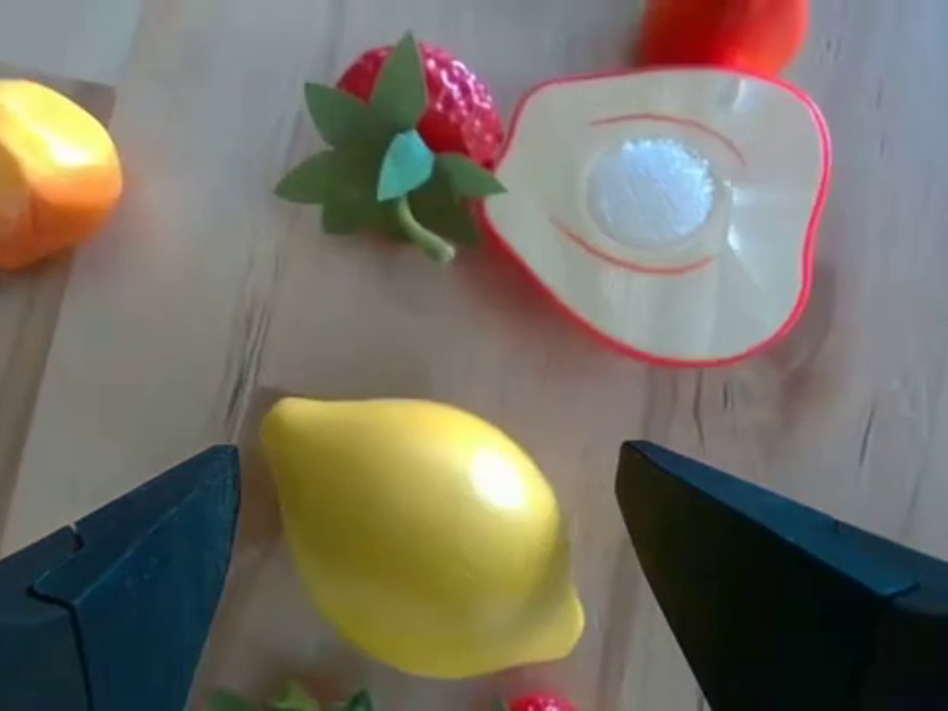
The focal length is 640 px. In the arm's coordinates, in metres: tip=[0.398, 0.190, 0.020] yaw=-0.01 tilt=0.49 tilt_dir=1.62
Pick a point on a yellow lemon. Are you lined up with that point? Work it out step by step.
Yellow lemon: at (423, 532)
Where the gripper would land: (441, 464)
Offset right in the image: about -0.003 m
Offset up in the image: about -0.010 m
Image right, in the arm's axes = (cos(yaw), sin(yaw)) = (cos(-0.01), sin(-0.01)) = (1.000, -0.010)
Image up, in the arm's axes = (-sin(yaw), cos(yaw)) = (0.010, 1.000)
Move = offset right * image right + offset up * image up = -0.003 * (1.000, -0.010) + (-0.010) * (0.010, 1.000) = (-0.003, -0.010) m
Target = tip + move = (0.398, 0.190) + (-0.003, -0.010) = (0.395, 0.180) m
Length of the move = sqrt((-0.003)^2 + (-0.010)^2) = 0.010 m
Lined up (within 0.02 m)? 0.010 < 0.02, so yes
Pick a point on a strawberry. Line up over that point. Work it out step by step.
Strawberry: at (399, 113)
Where the gripper would land: (441, 464)
Offset right in the image: about -0.007 m
Offset up in the image: about 0.059 m
Image right, in the arm's axes = (cos(yaw), sin(yaw)) = (cos(-0.01), sin(-0.01)) = (1.000, -0.010)
Image up, in the arm's axes = (-sin(yaw), cos(yaw)) = (0.010, 1.000)
Move = offset right * image right + offset up * image up = -0.007 * (1.000, -0.010) + 0.059 * (0.010, 1.000) = (-0.006, 0.059) m
Target = tip + move = (0.398, 0.190) + (-0.006, 0.059) = (0.392, 0.249) m
Length of the move = sqrt((-0.006)^2 + 0.059^2) = 0.059 m
Lined up before moving (within 0.02 m)? 0.059 >= 0.02, so no
